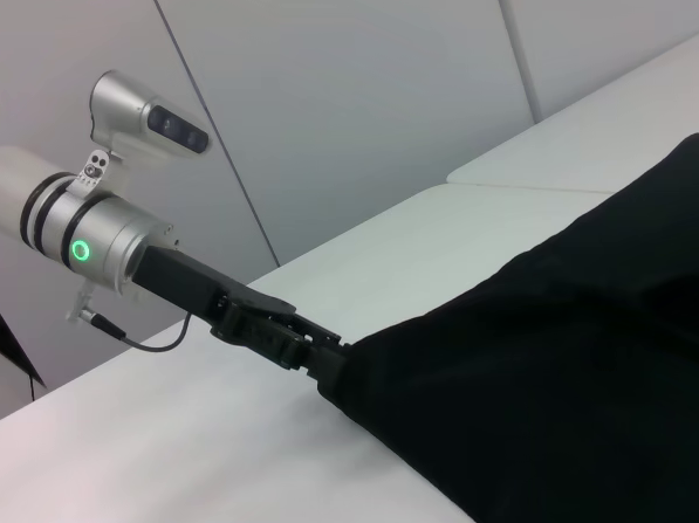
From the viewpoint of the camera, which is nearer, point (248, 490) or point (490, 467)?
point (490, 467)

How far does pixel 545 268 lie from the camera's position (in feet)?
1.63

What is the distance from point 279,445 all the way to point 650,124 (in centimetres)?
52.7

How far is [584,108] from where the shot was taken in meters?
0.90

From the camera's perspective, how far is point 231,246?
85.1 cm

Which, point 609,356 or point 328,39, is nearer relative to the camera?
point 609,356

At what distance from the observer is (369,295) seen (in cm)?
62.1

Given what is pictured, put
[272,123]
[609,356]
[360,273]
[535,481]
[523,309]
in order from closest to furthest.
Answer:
[535,481]
[609,356]
[523,309]
[360,273]
[272,123]

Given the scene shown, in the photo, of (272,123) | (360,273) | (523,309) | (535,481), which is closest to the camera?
(535,481)

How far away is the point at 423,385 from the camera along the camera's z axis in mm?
428

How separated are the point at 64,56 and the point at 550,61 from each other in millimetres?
603

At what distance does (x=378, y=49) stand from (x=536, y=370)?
0.56 m

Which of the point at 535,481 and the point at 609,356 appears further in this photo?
the point at 609,356

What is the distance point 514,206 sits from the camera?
681 millimetres

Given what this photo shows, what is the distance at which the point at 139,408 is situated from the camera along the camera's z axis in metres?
0.60

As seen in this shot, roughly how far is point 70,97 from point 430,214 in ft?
1.31

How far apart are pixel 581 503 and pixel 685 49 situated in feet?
2.82

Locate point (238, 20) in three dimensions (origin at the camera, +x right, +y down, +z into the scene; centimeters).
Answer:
(-12.3, -26.8, 79.3)

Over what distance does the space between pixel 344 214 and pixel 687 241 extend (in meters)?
0.48

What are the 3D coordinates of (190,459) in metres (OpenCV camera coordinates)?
(-0.108, 0.135, 0.488)

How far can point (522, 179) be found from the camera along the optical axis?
74.5 cm

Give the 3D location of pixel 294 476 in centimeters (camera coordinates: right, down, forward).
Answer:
(-3.2, 12.6, 41.9)

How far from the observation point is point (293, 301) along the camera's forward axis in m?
0.68
